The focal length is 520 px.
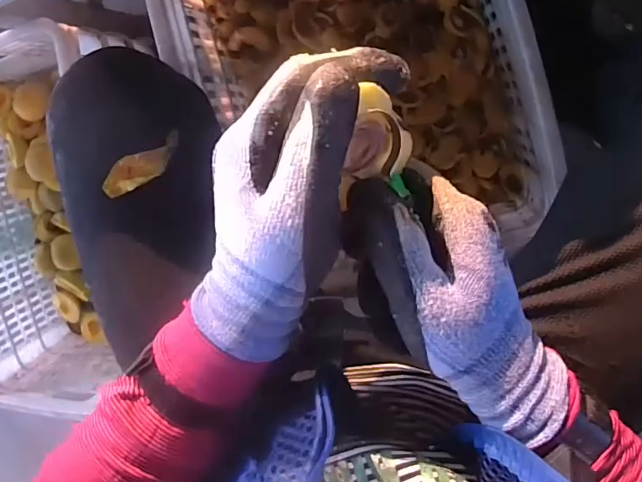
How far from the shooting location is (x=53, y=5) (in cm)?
61.6

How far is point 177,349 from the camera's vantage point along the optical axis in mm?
250

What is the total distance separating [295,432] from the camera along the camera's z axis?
24.5 cm

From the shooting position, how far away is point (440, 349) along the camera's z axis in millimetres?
228

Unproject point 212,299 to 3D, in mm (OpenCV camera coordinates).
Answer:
(-51, 29, 244)

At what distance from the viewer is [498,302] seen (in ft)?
0.75

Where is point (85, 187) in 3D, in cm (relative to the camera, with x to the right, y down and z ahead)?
(-18.7, -3.9, 38.2)

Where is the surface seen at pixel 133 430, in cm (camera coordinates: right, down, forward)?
(-9.9, 10.6, 25.7)

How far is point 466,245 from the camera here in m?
0.23

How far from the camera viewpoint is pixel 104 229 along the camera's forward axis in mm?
389

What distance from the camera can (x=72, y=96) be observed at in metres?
0.38

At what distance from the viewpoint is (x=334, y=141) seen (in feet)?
0.64
